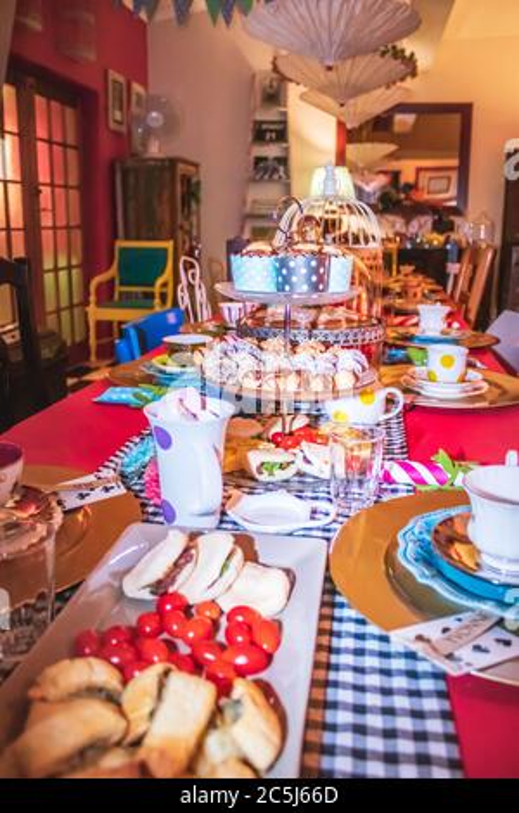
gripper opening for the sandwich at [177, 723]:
0.04 m.
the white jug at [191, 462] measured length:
0.16 m.
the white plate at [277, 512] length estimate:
0.13 m.
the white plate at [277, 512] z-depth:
1.32 m.
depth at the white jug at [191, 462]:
1.24 m.
